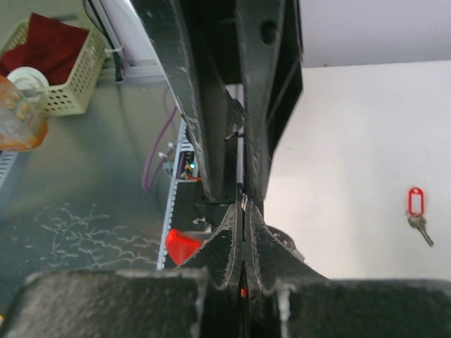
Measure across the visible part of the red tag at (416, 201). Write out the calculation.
Physical size ≈ 4.4 cm
Edges: (416, 187), (416, 214)
Apparent size = 214 − 187 = 27 px
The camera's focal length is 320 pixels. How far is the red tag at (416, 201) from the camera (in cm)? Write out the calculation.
Distance = focal length × physical size ÷ apparent size = 320 × 4.4 ÷ 27 = 52.1 cm
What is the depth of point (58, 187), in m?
0.578
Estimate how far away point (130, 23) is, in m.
0.691
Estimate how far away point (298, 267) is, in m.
0.078
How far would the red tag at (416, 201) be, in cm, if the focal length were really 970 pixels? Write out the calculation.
Distance = focal length × physical size ÷ apparent size = 970 × 4.4 ÷ 27 = 158.1 cm
